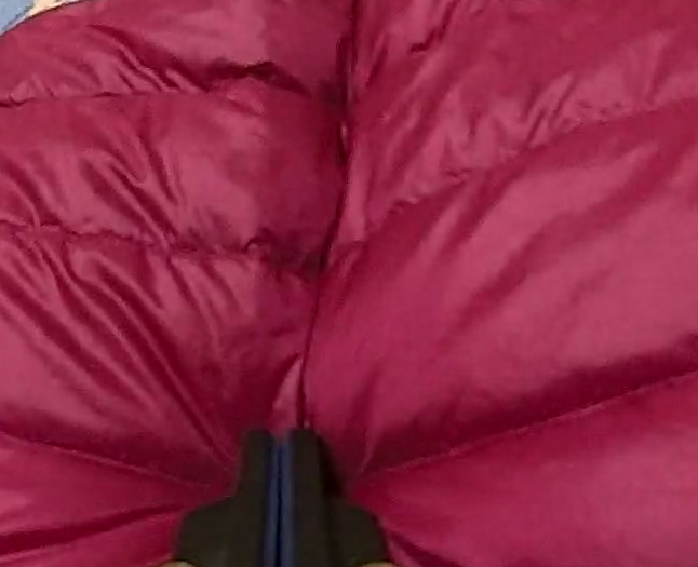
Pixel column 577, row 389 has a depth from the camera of 3.8 in.
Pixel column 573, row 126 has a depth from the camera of 4.7 in.
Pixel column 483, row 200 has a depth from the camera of 4.5 in.
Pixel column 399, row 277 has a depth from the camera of 4.6 in.
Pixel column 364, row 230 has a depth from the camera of 5.2 in.
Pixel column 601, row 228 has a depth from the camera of 4.1 in.
